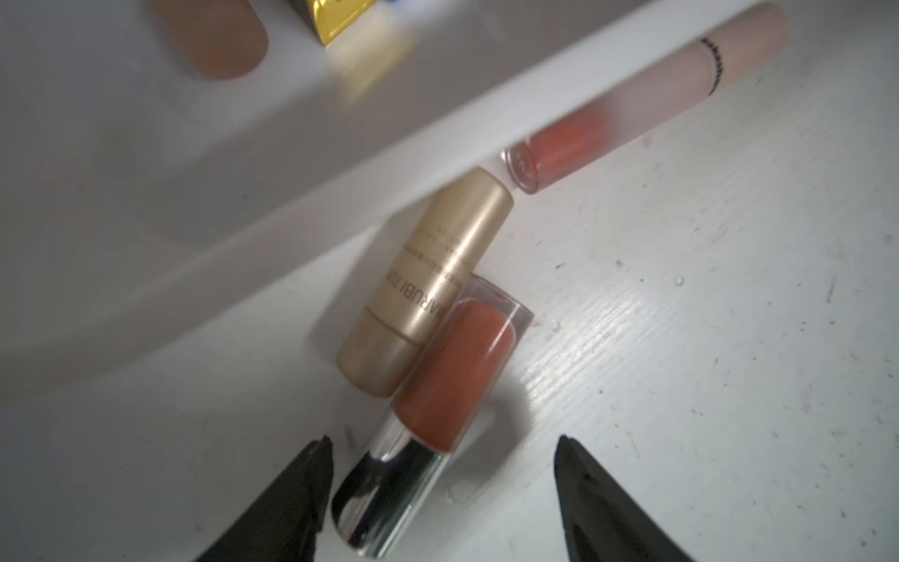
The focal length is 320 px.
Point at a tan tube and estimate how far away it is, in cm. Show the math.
Location: (466, 213)
Opposite edges: (357, 386), (491, 175)
Apparent span = sqrt((491 - 357)**2 + (386 - 175)**2) = 250 px
Real span ~ 6.5 cm
Depth = focal length * real span / apparent span = 320 * 6.5 / 250 = 8.3 cm
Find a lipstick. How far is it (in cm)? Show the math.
Location: (379, 498)
Opposite edges: (394, 399), (459, 440)
Apparent span = sqrt((459 - 394)**2 + (440 - 399)**2) = 77 px
Real span ~ 2.2 cm
Depth = focal length * real span / apparent span = 320 * 2.2 / 77 = 9.1 cm
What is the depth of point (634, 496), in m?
0.115
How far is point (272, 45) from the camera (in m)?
0.092
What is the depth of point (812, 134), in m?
0.117
